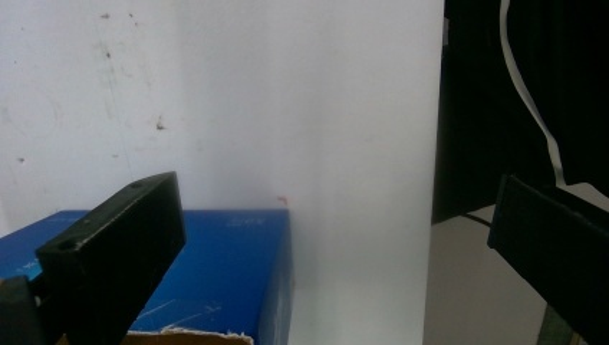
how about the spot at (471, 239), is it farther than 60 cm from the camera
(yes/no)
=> yes
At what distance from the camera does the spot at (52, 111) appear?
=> approximately 29.8 cm
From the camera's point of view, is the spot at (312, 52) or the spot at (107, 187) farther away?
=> the spot at (107, 187)
